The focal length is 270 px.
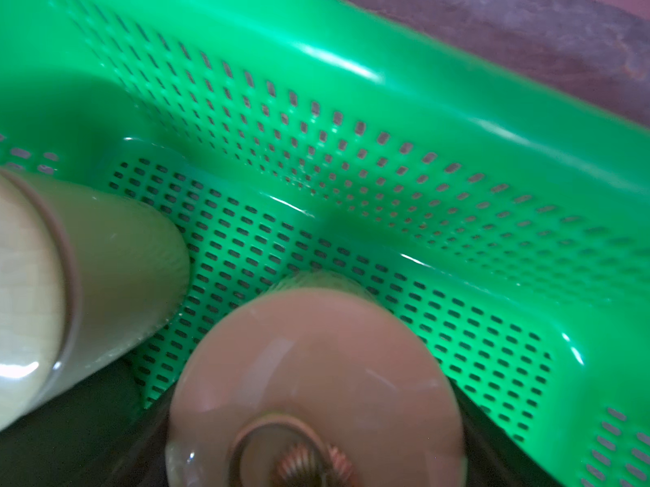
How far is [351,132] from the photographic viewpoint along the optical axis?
86mm

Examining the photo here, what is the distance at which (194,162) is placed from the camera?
153 mm

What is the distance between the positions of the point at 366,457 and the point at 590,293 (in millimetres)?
122

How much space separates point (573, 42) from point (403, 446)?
0.23 meters

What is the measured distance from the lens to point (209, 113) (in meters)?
0.11

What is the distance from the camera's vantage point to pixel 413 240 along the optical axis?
0.477 ft

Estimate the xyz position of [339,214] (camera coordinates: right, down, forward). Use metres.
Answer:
(0.007, -0.015, 0.148)

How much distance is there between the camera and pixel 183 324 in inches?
6.12

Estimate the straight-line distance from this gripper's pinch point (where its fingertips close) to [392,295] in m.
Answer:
0.08

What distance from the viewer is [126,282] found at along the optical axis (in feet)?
0.35

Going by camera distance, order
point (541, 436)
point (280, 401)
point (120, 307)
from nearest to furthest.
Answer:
point (280, 401) < point (120, 307) < point (541, 436)

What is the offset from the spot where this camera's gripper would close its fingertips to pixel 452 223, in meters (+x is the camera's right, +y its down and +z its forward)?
(0.057, -0.057, 0.018)

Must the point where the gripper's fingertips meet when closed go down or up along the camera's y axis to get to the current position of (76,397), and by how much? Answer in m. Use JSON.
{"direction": "down", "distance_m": 0.018}

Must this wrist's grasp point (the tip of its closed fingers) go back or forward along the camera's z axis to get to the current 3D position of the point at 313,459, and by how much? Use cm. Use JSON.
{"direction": "back", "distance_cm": 3.8}

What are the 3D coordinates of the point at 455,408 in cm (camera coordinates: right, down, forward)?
(3.1, 3.7, 6.9)

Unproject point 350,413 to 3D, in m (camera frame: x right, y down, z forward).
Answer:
(0.005, 0.036, 0.063)

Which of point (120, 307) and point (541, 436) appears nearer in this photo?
point (120, 307)

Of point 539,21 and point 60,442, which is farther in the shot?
point 539,21

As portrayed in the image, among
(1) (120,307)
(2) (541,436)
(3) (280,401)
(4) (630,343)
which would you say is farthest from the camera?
(2) (541,436)

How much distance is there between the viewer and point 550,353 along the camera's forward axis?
6.46 inches

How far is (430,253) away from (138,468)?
14.1 centimetres

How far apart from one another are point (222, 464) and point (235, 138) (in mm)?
109

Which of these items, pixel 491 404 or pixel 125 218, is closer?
pixel 125 218

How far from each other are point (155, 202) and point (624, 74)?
288 mm

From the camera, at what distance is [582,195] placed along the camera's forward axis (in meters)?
0.07

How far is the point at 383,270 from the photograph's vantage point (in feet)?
0.53
